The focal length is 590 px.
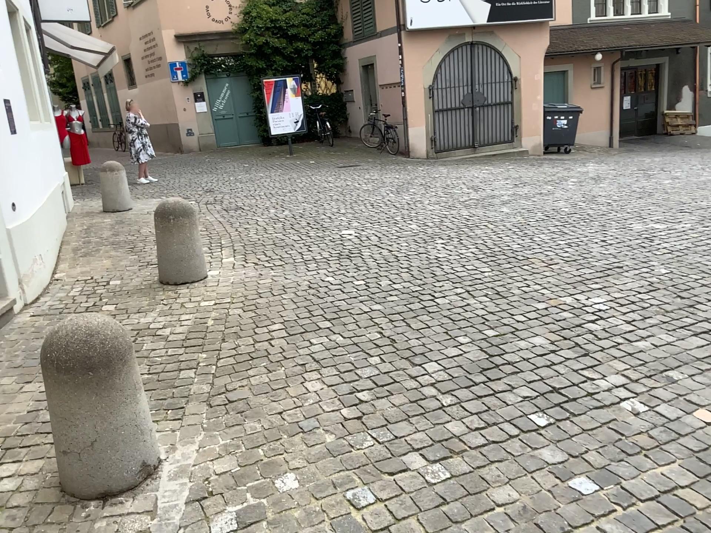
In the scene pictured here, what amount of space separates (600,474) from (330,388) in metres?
1.33

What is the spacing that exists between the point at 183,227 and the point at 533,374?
9.95ft

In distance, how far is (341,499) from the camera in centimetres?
223

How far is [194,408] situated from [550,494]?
171 centimetres

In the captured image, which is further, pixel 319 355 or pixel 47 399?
pixel 319 355

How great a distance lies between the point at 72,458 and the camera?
2.32 m

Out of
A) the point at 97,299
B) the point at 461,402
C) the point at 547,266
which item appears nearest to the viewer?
the point at 461,402

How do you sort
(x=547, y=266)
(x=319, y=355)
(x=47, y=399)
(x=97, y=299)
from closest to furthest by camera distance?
(x=47, y=399) < (x=319, y=355) < (x=97, y=299) < (x=547, y=266)

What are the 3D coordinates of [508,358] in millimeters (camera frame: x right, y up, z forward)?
(897, -516, 3334)

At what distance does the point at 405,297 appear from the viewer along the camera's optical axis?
14.3 ft

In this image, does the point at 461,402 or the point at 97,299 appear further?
the point at 97,299

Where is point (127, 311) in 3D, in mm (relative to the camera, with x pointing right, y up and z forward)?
(-1633, -325, 4355)

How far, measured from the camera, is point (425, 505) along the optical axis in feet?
7.15

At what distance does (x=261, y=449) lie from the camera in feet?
8.42

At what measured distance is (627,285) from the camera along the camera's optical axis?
444 cm

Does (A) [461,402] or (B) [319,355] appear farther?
(B) [319,355]

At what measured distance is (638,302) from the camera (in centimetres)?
410

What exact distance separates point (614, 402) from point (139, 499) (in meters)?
2.17

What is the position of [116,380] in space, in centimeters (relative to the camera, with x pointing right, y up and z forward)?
(-91, -45, 232)

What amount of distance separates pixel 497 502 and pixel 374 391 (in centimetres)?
97

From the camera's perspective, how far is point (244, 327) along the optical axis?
3.93 metres

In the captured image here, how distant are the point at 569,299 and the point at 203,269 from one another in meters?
2.88

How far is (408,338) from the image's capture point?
12.0ft
